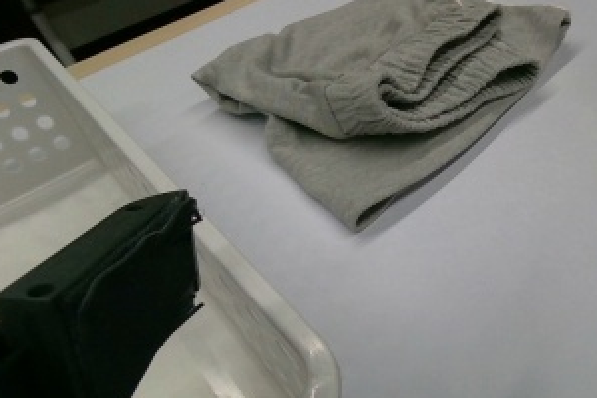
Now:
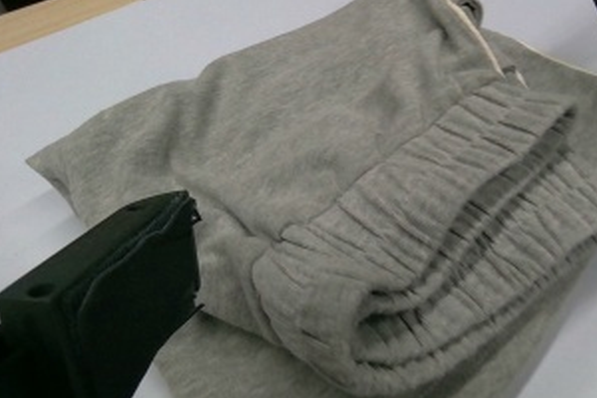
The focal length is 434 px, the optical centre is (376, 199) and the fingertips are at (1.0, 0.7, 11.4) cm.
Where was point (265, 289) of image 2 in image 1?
[333, 94]
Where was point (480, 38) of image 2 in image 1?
out of view
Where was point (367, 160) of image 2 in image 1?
[383, 48]
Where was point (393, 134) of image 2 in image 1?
[397, 37]
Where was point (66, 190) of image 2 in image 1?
[213, 88]
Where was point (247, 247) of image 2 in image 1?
[322, 83]
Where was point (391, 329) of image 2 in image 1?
[400, 109]
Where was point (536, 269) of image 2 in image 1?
[480, 82]
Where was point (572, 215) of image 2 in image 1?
[501, 59]
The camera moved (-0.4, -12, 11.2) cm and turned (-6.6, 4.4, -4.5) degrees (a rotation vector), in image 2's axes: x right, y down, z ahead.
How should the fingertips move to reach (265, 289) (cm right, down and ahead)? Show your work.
In image 1: (333, 94)
Lens distortion: small
Corrected for the turn = (333, 94) rotated by (6.6, -4.4, 4.5) degrees = (308, 33)
Parallax in y = 33 − 289 = -256 px
Pixels from centre = 33 − 199 = -166 px
Depth = (focal length × move down − pixels from centre × move ahead) ÷ parallax = (434 × (-12) − (-166) × 11.2) ÷ (-256) = (-5208 − (-1859.2)) ÷ (-256) = -3348.8 ÷ (-256) = 13.1 cm
Right of the camera = (x − centre x) × depth ÷ focal length = (265 − 376) × 13.1 ÷ 434 = -3.4 cm
Down from the camera = (y − centre y) × depth ÷ focal length = (289 − 199) × 13.1 ÷ 434 = 2.7 cm
From the fingertips = (right, down, depth) − fingertips = (-3.4, 2.7, 13.1) − (1.0, 0.7, 11.4) = (-4.4, 2.0, 1.7) cm
If I closed now, would that point be between the fingertips? no
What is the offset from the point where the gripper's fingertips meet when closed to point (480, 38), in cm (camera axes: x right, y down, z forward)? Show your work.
In image 1: out of view, so can't triangulate
Depth by eye ≈ 20.4 cm
Right of the camera = (x − centre x) × depth ÷ focal length = (480 − 376) × 20.4 ÷ 434 = 4.9 cm
Down from the camera = (y − centre y) × depth ÷ focal length = (38 − 199) × 20.4 ÷ 434 = -7.6 cm
From the fingertips = (right, down, depth) − fingertips = (4.9, -7.6, 20.4) − (1.0, 0.7, 11.4) = (3.9, -8.3, 9.0) cm
If I closed now, would that point be between the fingertips? no
